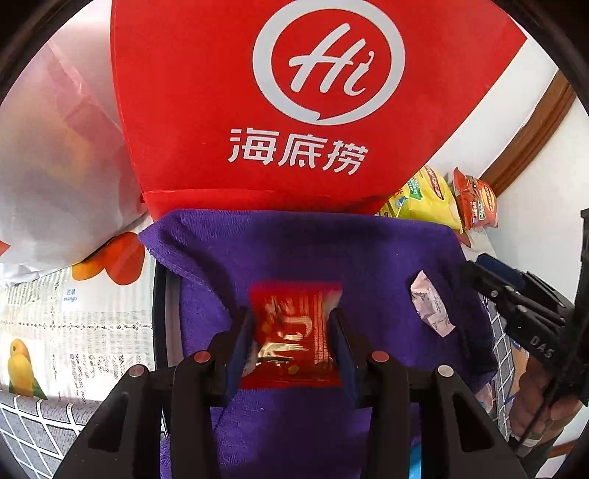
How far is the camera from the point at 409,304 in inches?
8.21

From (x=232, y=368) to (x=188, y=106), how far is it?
0.125 meters

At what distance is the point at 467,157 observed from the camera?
0.343m

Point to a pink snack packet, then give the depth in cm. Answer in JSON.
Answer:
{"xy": [430, 303], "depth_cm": 19.0}

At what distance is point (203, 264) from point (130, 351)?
91 millimetres

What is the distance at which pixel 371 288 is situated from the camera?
20.3 cm

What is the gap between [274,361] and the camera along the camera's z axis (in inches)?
3.89

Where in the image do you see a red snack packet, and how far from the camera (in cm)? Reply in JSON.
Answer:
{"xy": [292, 337], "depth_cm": 10.2}

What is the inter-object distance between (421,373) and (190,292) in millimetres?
146

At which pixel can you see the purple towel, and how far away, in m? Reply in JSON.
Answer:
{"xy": [313, 251], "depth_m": 0.201}

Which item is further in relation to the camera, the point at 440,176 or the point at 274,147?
the point at 440,176

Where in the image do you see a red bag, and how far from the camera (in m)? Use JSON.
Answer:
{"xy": [294, 92], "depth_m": 0.098}

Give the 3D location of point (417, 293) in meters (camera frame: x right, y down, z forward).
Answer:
(0.127, 0.037, 0.198)

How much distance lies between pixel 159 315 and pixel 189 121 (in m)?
0.119

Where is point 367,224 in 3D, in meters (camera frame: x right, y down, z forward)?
(0.072, -0.029, 0.203)

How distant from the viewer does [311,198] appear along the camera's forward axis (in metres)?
0.180

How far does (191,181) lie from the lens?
5.53 inches

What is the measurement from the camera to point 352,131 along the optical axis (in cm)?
12.6

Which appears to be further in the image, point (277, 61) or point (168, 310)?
point (168, 310)

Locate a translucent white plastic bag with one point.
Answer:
(55, 165)

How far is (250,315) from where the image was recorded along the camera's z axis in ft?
0.343
